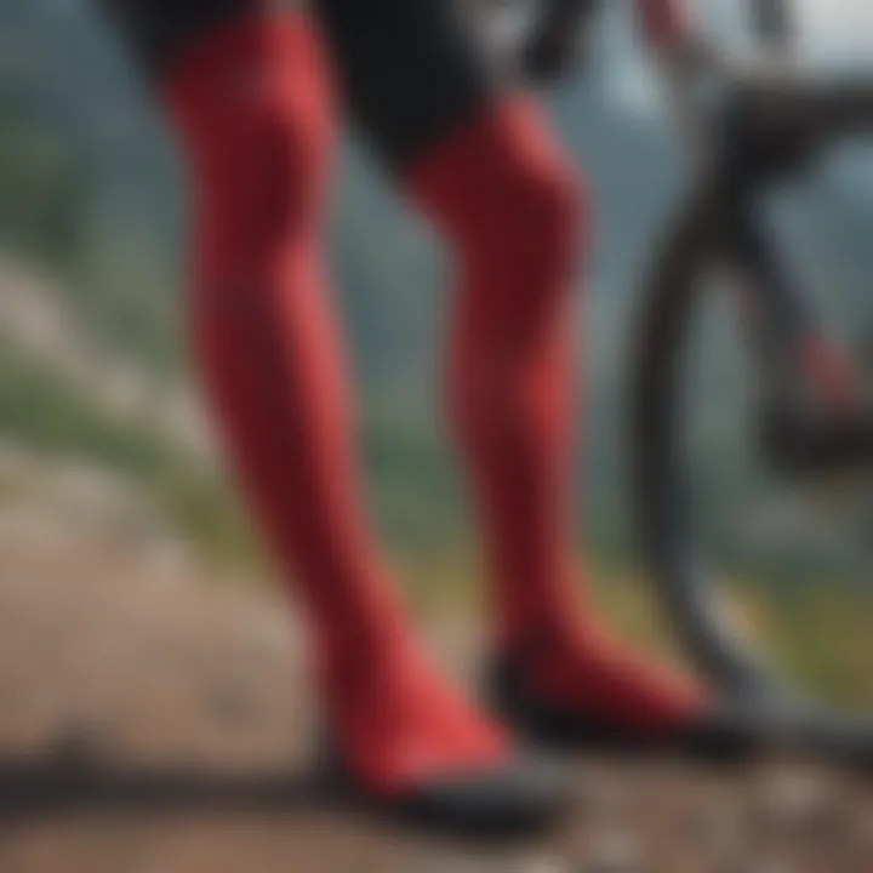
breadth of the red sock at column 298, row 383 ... 0.1 m.
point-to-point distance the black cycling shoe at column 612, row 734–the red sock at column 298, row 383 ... 0.4 m.
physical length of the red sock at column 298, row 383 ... 0.6 m.
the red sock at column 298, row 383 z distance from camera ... 2.5 m.
